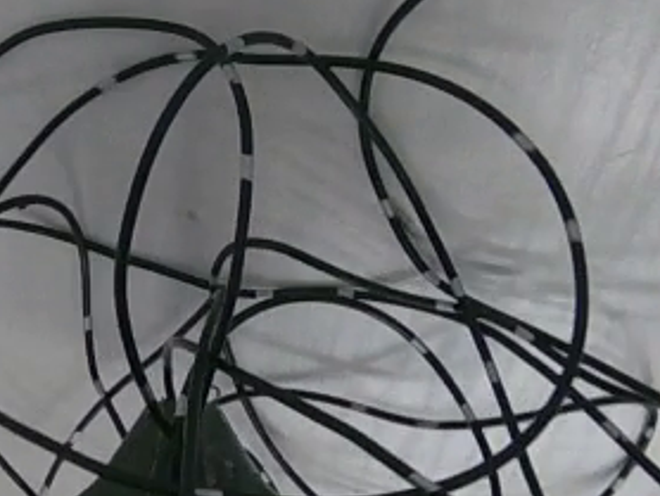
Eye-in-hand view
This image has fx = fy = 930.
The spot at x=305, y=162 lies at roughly 137 millimetres from the camera.
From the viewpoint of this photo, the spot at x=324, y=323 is 153 millimetres away.
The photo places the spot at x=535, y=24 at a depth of 120 millimetres.
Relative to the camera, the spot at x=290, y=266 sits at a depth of 148 millimetres.
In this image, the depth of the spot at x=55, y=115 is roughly 138 millimetres.
